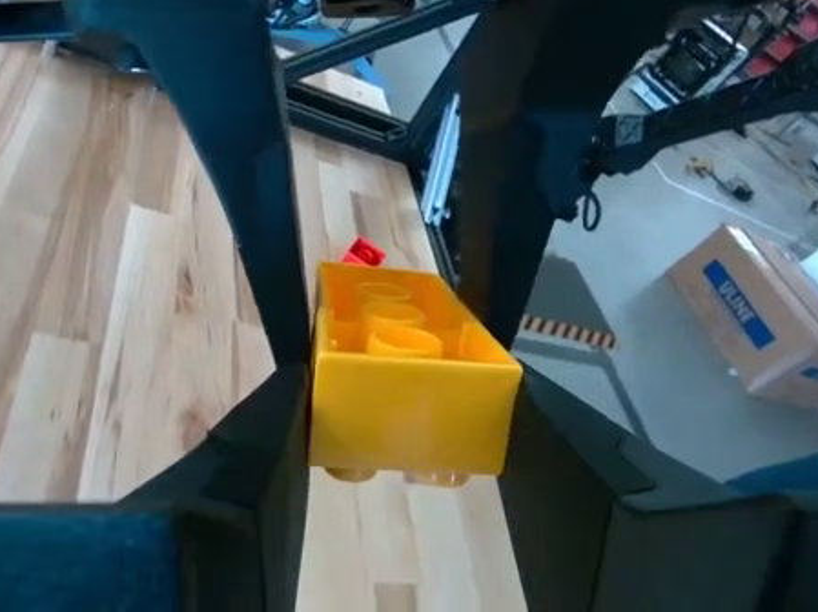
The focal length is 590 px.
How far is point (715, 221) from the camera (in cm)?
391.2
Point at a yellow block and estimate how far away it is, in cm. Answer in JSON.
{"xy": [414, 377], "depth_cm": 9.2}
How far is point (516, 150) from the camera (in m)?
0.105
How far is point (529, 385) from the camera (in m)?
0.090
